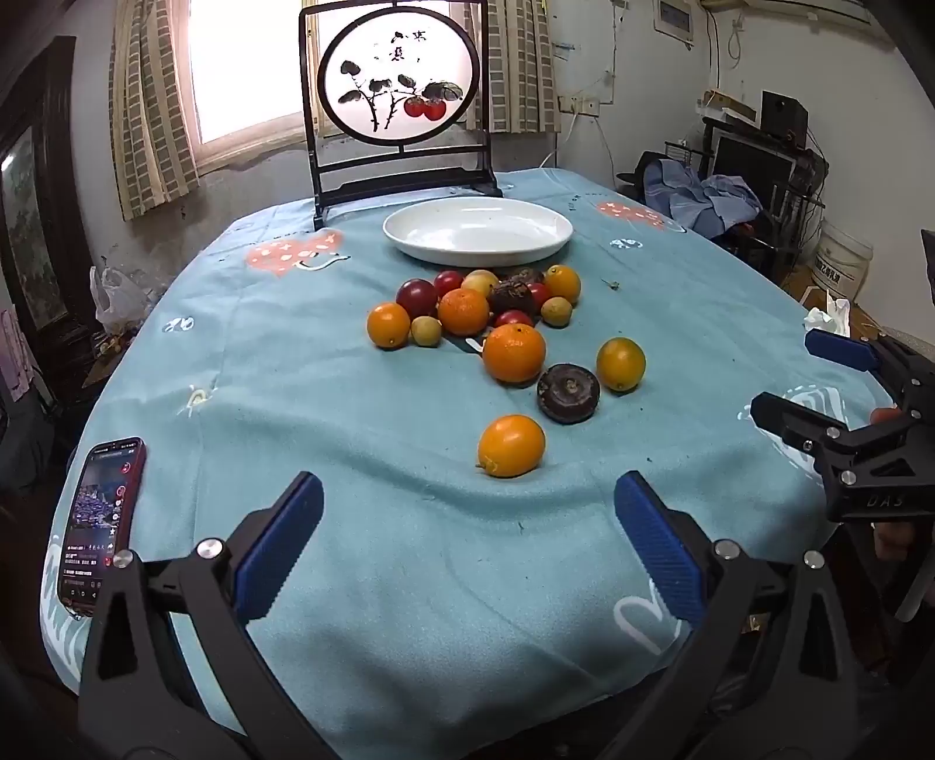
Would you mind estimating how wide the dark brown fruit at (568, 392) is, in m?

Looks like 0.043 m.

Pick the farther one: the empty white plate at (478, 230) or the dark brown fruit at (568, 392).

The empty white plate is deeper.

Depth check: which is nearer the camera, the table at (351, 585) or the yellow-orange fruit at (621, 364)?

the table

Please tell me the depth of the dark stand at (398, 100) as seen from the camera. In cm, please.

Depth: 52.0 cm.

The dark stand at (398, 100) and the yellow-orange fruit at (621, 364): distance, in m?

Just about 0.620 m.

